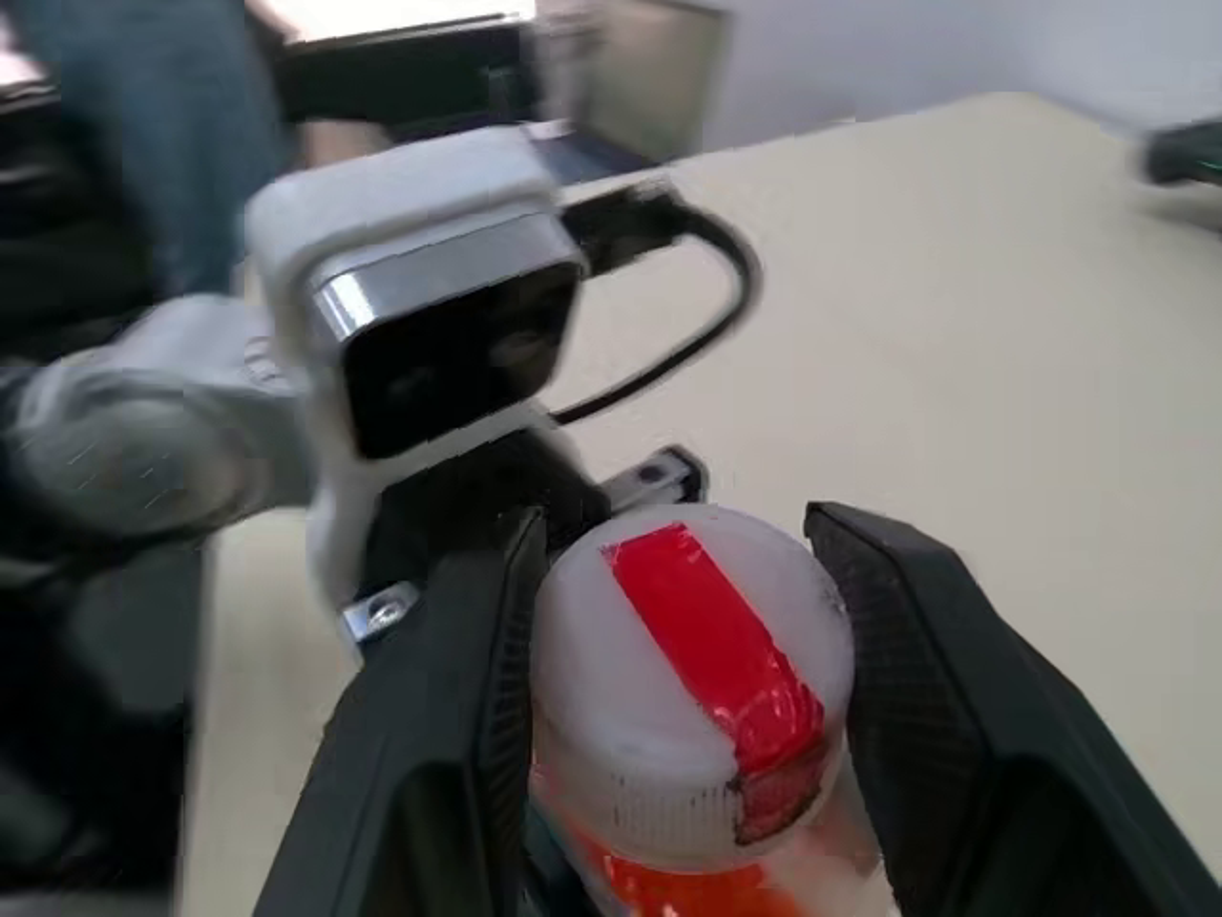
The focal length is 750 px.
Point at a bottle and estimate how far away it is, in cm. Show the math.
Position in the image: (694, 660)
Edges: (535, 710), (844, 710)
Apparent size = 844 - 535 = 309 px
True size ≈ 3.2 cm
Distance from the camera = focal length * true size / apparent size = 750 * 3.2 / 309 = 7.8 cm
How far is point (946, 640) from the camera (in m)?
0.066
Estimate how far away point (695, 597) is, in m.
0.083
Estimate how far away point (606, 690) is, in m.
0.078
